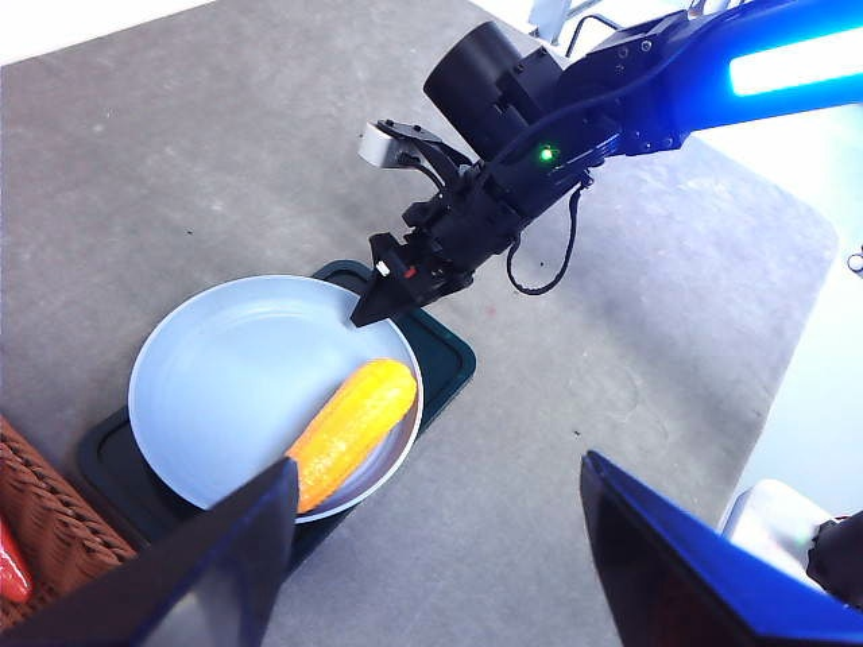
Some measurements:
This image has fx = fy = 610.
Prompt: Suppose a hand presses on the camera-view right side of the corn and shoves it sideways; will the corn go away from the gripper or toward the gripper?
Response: away from the gripper

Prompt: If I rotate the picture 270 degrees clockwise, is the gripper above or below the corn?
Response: above

